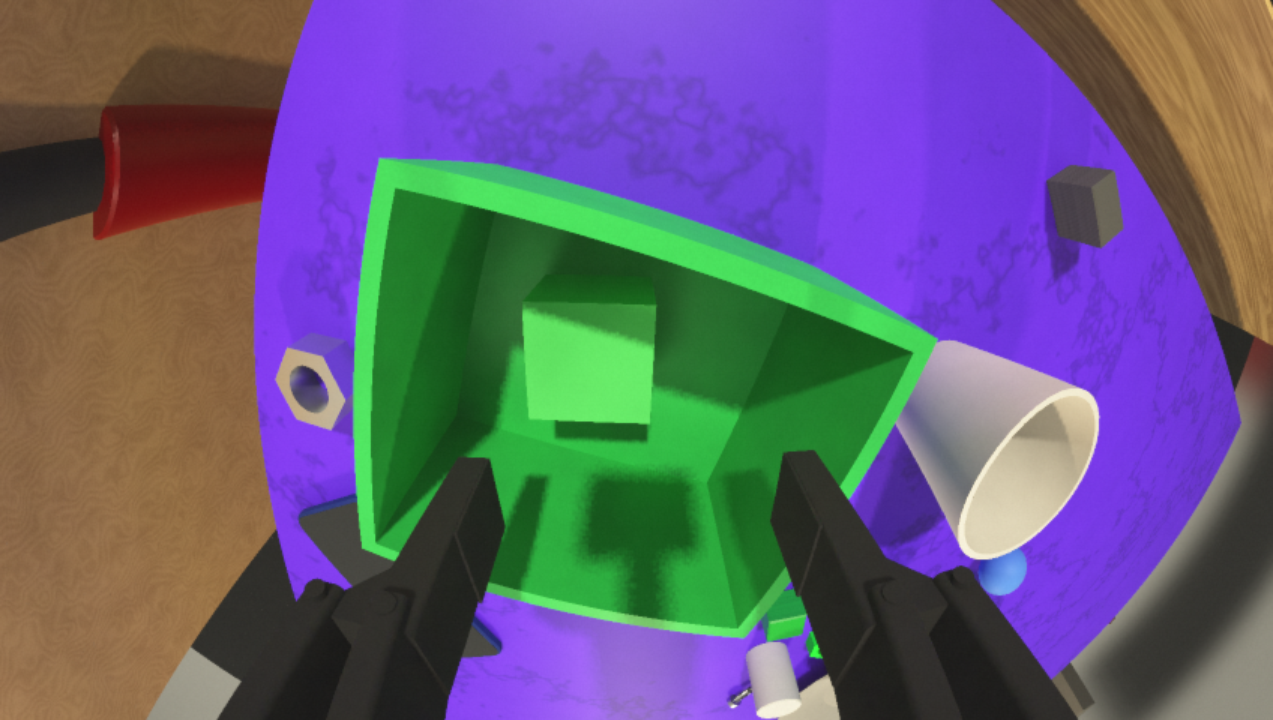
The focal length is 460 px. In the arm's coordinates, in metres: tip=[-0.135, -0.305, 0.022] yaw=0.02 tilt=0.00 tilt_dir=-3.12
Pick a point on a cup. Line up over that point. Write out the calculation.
Cup: pixel (976, 426)
Going straight down, the gripper lands at: (636, 410)
Error right in the picture ≈ 0.122 m
Error up in the picture ≈ -0.001 m
Picture right, in the arm's axes = (cos(yaw), sin(yaw)) = (cos(0.02), sin(0.02)) = (1.000, 0.020)
Picture up, in the arm's axes = (-sin(yaw), cos(yaw)) = (-0.020, 1.000)
Move = error right × picture right + error up × picture up = 0.122 × (1.000, 0.020) + (-0.001) × (-0.020, 1.000) = (0.122, 0.001) m
Target = tip + move = (-0.135, -0.305) + (0.122, 0.001) = (-0.013, -0.304) m
Distance to move = √(0.122² + 0.001²) = 0.122 m
Lined up before moving (within 0.02 m)? 0.122 ≥ 0.02, so no
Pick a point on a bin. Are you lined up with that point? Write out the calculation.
Bin: pixel (598, 485)
Going straight down, the gripper lands at: (636, 410)
Error right in the picture ≈ -0.016 m
Error up in the picture ≈ -0.047 m
Picture right, in the arm's axes = (cos(yaw), sin(yaw)) = (cos(0.02), sin(0.02)) = (1.000, 0.020)
Picture up, in the arm's axes = (-sin(yaw), cos(yaw)) = (-0.020, 1.000)
Move = error right × picture right + error up × picture up = -0.016 × (1.000, 0.020) + (-0.047) × (-0.020, 1.000) = (-0.015, -0.047) m
Target = tip + move = (-0.135, -0.305) + (-0.015, -0.047) = (-0.150, -0.352) m
Distance to move = √((-0.015)² + (-0.047)²) = 0.049 m
Lined up (within 0.02 m)? 0.049 ≥ 0.02, so no
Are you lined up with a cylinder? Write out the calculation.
Cylinder: pixel (772, 680)
Going straight down, the gripper lands at: (636, 410)
Error right in the picture ≈ 0.088 m
Error up in the picture ≈ -0.222 m
Picture right, in the arm's axes = (cos(yaw), sin(yaw)) = (cos(0.02), sin(0.02)) = (1.000, 0.020)
Picture up, in the arm's axes = (-sin(yaw), cos(yaw)) = (-0.020, 1.000)
Move = error right × picture right + error up × picture up = 0.088 × (1.000, 0.020) + (-0.222) × (-0.020, 1.000) = (0.092, -0.220) m
Target = tip + move = (-0.135, -0.305) + (0.092, -0.220) = (-0.043, -0.525) m
Distance to move = √(0.092² + (-0.220)²) = 0.238 m
Lined up (within 0.02 m)? 0.238 ≥ 0.02, so no
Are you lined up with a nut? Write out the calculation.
Nut: pixel (306, 386)
Going straight down, the gripper lands at: (636, 410)
Error right in the picture ≈ -0.162 m
Error up in the picture ≈ -0.008 m (measured parallel to the ground, though from here the point appears above the landing spot)
Picture right, in the arm's axes = (cos(yaw), sin(yaw)) = (cos(0.02), sin(0.02)) = (1.000, 0.020)
Picture up, in the arm's axes = (-sin(yaw), cos(yaw)) = (-0.020, 1.000)
Move = error right × picture right + error up × picture up = -0.162 × (1.000, 0.020) + (-0.008) × (-0.020, 1.000) = (-0.162, -0.011) m
Target = tip + move = (-0.135, -0.305) + (-0.162, -0.011) = (-0.297, -0.316) m
Distance to move = √((-0.162)² + (-0.011)²) = 0.162 m
Lined up (within 0.02 m)? 0.162 ≥ 0.02, so no
